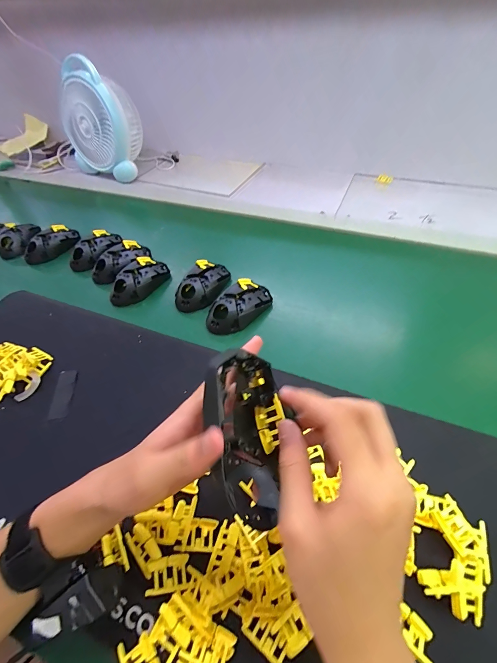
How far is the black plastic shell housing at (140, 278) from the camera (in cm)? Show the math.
Edge pixels: (112, 304), (162, 262)
Actual size ~ 11.7 cm
Size in the image = sqrt((162 - 112)**2 + (304 - 262)**2) = 65 px
Focal length ~ 300 px
Depth = focal length * actual size / size in the image = 300 * 11.7 / 65 = 54.0 cm
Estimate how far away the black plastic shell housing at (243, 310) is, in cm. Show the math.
Edge pixels: (209, 332), (263, 286)
Actual size ~ 11.3 cm
Size in the image = sqrt((263 - 209)**2 + (332 - 286)**2) = 71 px
Depth = focal length * actual size / size in the image = 300 * 11.3 / 71 = 47.7 cm
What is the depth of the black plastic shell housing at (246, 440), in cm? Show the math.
Edge pixels: (253, 354), (253, 529)
Actual size ~ 13.1 cm
Size in the image = 529 - 354 = 175 px
Depth = focal length * actual size / size in the image = 300 * 13.1 / 175 = 22.5 cm
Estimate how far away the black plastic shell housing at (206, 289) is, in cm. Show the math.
Edge pixels: (218, 264), (181, 312)
Actual size ~ 10.5 cm
Size in the image = sqrt((218 - 181)**2 + (312 - 264)**2) = 61 px
Depth = focal length * actual size / size in the image = 300 * 10.5 / 61 = 51.6 cm
